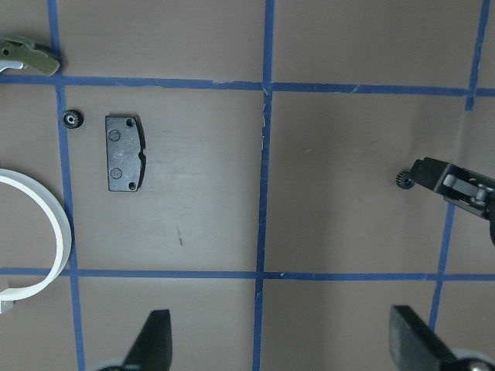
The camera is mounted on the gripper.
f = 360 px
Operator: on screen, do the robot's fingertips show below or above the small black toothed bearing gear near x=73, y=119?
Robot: below
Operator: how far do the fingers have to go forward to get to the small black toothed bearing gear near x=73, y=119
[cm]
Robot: around 26.7cm
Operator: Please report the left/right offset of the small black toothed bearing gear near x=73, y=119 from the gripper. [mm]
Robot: left: 219mm
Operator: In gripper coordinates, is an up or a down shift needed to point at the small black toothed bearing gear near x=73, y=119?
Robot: up
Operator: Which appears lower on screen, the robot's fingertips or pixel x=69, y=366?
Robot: pixel x=69, y=366
